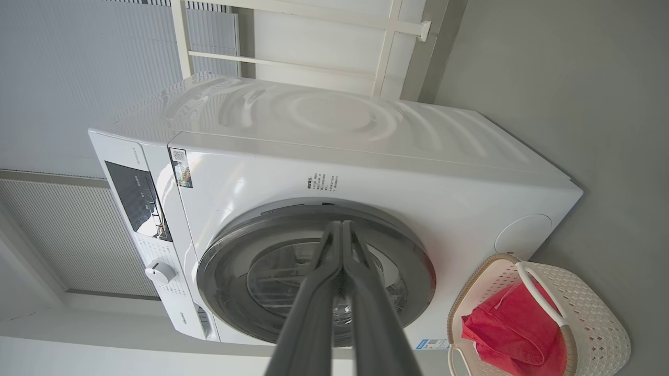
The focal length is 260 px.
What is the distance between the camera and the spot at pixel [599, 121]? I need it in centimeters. ~43.7 cm
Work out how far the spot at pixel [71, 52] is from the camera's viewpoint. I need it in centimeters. ~107.8 cm
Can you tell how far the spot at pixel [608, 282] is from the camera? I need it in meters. ~0.402 m
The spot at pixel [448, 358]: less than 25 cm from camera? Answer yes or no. No
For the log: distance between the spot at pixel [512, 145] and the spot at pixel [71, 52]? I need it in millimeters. ~1744 mm
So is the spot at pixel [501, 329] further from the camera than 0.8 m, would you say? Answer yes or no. No
